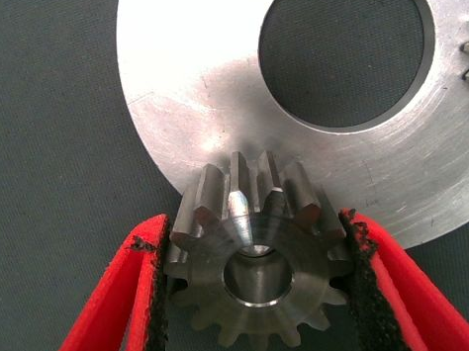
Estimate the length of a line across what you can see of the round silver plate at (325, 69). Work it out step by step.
Real size: about 10.4 cm
Endpoints: (120, 69), (467, 69)
Size in the image = 467 - 120 = 347 px
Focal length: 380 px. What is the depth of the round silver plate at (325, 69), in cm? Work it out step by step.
Depth = focal length * real size / size in the image = 380 * 10.4 / 347 = 11.4 cm
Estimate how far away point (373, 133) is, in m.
0.118
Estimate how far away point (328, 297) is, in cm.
8.4
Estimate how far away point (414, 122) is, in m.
0.116
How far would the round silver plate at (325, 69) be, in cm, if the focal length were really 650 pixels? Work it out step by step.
Depth = focal length * real size / size in the image = 650 * 10.4 / 347 = 19.5 cm
